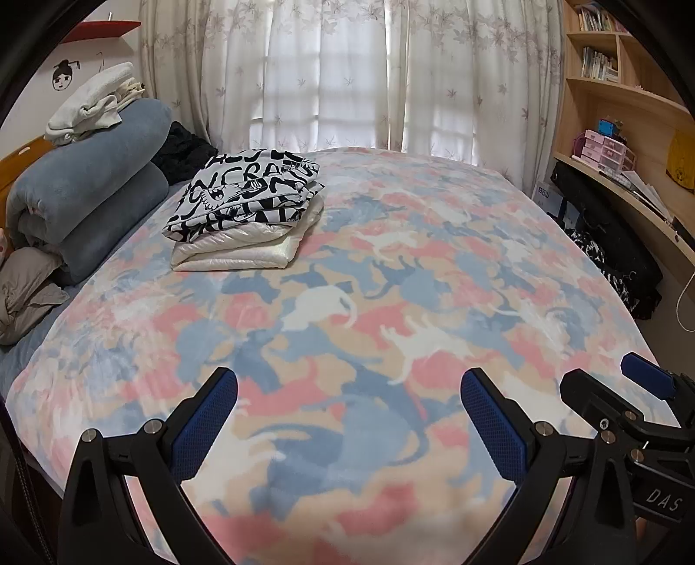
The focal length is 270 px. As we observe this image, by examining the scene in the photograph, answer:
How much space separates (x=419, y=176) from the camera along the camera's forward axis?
0.949 meters

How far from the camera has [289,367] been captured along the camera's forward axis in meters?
0.343

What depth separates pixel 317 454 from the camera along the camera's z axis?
0.252m

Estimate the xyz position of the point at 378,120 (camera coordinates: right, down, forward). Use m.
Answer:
(0.167, -0.912, 1.172)

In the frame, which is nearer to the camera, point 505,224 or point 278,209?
point 278,209

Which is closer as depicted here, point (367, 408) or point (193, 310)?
point (367, 408)

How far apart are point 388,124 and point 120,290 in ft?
4.481

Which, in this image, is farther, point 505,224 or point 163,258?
point 505,224

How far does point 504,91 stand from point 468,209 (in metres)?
0.841

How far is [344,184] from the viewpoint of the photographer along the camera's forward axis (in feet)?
2.718

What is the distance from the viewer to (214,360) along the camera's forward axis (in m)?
0.343

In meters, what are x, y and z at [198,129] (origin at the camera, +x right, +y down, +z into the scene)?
(-0.811, -0.912, 1.089)

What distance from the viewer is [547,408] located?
0.279 metres

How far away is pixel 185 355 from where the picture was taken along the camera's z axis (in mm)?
346

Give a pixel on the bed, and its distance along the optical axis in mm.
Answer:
[435, 283], 487 mm

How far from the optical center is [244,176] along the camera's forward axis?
1.765 ft

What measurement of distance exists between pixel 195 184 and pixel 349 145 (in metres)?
0.993

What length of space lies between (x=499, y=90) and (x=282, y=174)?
1209mm
